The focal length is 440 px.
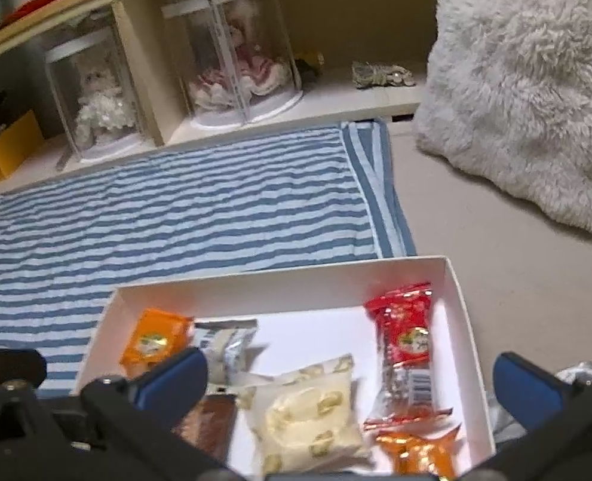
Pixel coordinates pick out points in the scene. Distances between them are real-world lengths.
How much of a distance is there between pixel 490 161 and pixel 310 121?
0.926ft

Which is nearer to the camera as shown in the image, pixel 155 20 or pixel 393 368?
pixel 393 368

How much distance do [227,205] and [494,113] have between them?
12.57 inches

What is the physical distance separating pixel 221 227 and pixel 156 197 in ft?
0.455

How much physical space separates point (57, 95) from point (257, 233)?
0.464 meters

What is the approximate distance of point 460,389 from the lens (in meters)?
0.300

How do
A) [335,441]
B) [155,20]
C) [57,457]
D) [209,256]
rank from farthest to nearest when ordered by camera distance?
[155,20] > [209,256] > [335,441] > [57,457]

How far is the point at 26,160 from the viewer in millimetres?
843

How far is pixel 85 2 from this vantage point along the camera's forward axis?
1.716 ft

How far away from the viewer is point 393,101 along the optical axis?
63.1 centimetres

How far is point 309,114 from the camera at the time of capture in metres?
0.648

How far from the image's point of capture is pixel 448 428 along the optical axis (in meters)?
0.275

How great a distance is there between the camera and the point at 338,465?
278 mm

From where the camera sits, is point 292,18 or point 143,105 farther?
point 292,18

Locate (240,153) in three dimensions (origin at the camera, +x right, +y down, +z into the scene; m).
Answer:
(-0.080, -0.123, 0.618)

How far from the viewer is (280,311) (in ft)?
1.318

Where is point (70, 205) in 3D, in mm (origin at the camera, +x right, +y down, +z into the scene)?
(-347, -55, 617)

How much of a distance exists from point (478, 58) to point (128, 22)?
47.4 cm

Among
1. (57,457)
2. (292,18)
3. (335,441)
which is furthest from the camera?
(292,18)

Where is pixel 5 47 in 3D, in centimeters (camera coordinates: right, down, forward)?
(-48.3, -31.0, 55.8)

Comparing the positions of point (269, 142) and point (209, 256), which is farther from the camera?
point (269, 142)

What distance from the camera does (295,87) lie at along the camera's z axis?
704mm

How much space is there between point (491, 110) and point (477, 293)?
194 millimetres
